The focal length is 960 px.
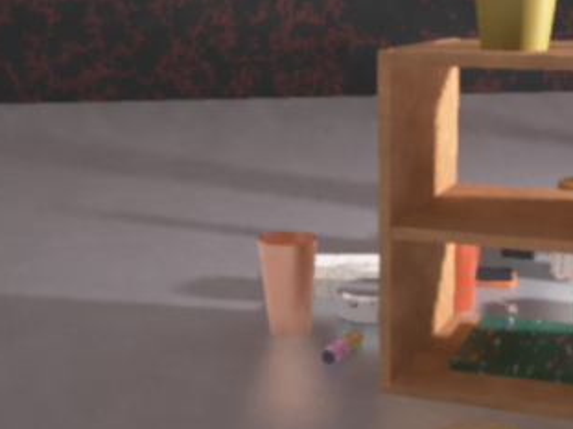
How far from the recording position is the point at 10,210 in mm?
1793

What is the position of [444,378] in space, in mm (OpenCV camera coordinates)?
(156, 162, 937)

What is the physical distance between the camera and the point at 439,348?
101.6cm

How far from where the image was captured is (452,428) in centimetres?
84.4

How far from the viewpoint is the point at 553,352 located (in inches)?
37.99

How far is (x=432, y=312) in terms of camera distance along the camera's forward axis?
1.043 metres

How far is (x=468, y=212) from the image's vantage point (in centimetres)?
94.2

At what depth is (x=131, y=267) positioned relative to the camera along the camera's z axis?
4.614 ft

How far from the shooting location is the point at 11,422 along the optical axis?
0.911 metres

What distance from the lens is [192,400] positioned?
941 mm
